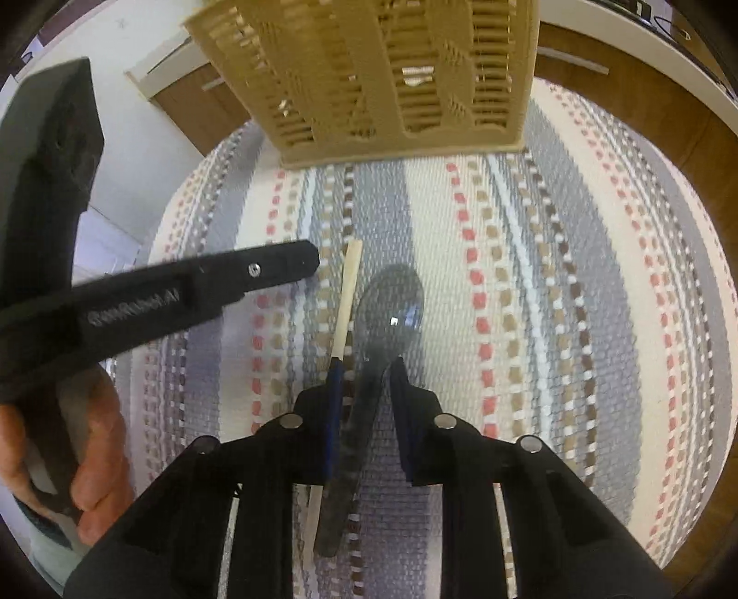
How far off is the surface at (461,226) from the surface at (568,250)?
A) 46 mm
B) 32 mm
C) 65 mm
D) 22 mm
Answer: C
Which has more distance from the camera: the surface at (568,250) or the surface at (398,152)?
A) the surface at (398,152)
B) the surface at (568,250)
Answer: A
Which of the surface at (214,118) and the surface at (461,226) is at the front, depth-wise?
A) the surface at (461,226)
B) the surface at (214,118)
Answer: A
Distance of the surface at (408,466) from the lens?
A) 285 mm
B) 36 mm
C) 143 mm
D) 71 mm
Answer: D
